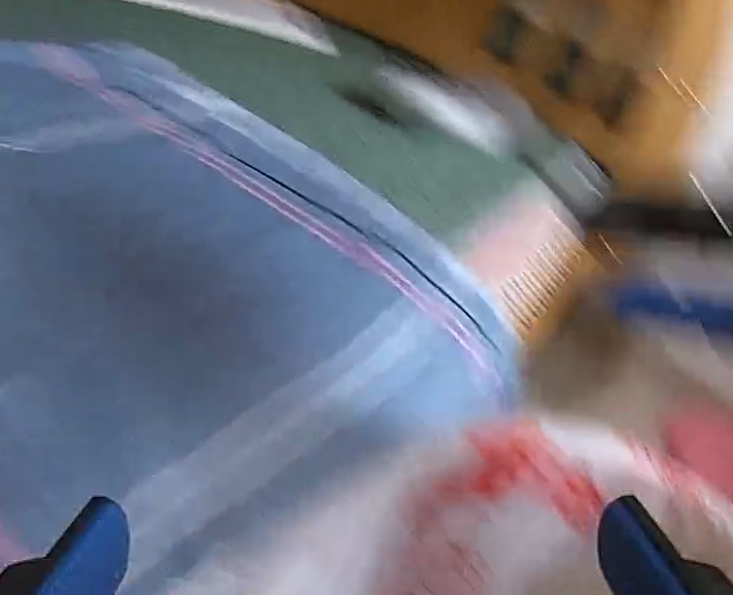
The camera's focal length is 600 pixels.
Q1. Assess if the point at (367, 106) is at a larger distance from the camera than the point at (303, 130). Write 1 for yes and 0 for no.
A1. 1

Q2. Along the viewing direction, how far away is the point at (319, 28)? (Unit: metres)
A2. 1.22 meters

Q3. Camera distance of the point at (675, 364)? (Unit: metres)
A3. 1.34 meters

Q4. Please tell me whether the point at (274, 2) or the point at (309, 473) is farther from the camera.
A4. the point at (274, 2)

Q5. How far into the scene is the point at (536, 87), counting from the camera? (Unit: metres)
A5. 1.21 meters

